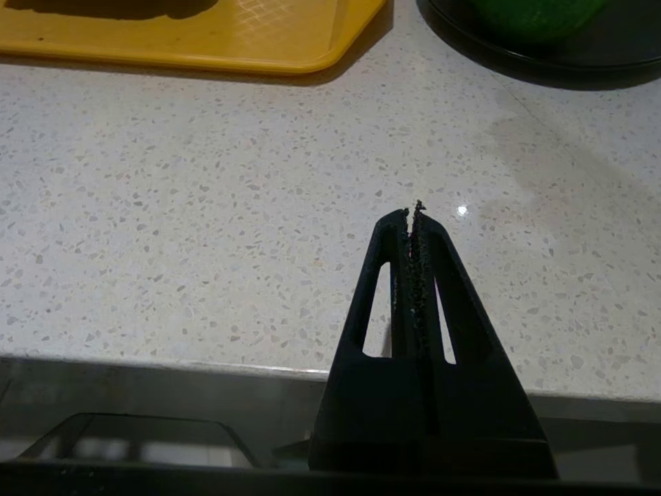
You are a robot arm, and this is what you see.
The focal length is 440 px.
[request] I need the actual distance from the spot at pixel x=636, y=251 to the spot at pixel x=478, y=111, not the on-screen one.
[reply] about 4.6 in
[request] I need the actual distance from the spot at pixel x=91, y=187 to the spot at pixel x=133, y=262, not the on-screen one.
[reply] about 2.1 in
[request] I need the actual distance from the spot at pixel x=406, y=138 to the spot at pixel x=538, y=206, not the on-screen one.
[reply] about 3.2 in
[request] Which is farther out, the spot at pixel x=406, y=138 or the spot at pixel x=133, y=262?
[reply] the spot at pixel x=406, y=138
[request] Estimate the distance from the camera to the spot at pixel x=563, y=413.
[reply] about 7.0 in
